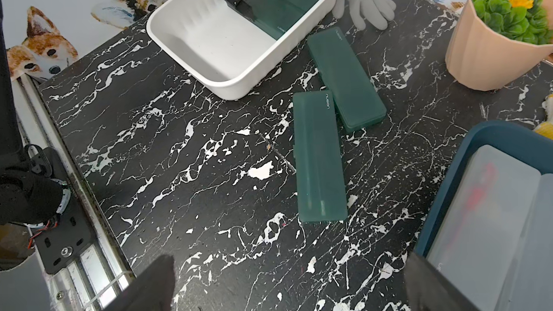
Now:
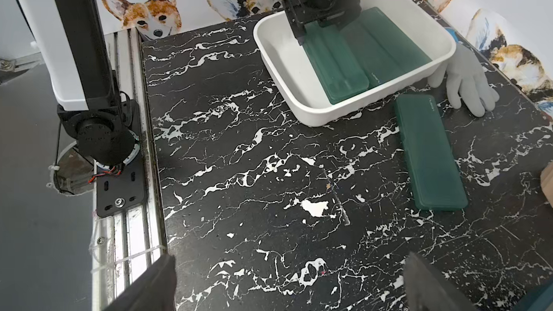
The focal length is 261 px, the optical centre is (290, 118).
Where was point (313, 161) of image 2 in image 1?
[248, 131]
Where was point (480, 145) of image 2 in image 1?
[391, 54]
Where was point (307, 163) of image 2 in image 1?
[243, 135]
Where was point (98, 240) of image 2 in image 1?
[57, 296]
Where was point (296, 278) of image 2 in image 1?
[262, 239]
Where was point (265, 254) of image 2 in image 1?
[227, 232]
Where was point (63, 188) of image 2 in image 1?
[3, 266]
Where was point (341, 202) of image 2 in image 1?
[284, 156]
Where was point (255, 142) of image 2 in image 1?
[188, 136]
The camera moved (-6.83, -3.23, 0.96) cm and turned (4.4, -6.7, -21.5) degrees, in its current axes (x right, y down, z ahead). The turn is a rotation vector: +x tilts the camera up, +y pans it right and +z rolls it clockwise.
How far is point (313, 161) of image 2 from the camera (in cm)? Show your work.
Match in image 1: (248, 131)
Lens distortion: small
Corrected for the turn = (248, 131) rotated by (-4.4, 6.7, 21.5) degrees = (273, 140)
Parallax in x = 273 - 313 = -40 px
Pixels from centre = 273 - 290 = -17 px
Depth = (focal length × move right - pixels from centre × move ahead) / parallax = (261 × (-6.83) - (-17) × 0.96) / (-40) = (-1782.63 - (-16.32)) / (-40) = -1766.31 / (-40) = 44.2 cm
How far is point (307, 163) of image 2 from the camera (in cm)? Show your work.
Match in image 1: (243, 135)
Lens distortion: small
Corrected for the turn = (243, 135) rotated by (-4.4, 6.7, 21.5) degrees = (267, 142)
Parallax in x = 267 - 307 = -40 px
Pixels from centre = 267 - 290 = -23 px
Depth = (focal length × move right - pixels from centre × move ahead) / parallax = (261 × (-6.83) - (-23) × 0.96) / (-40) = (-1782.63 - (-22.08)) / (-40) = -1760.55 / (-40) = 44.0 cm
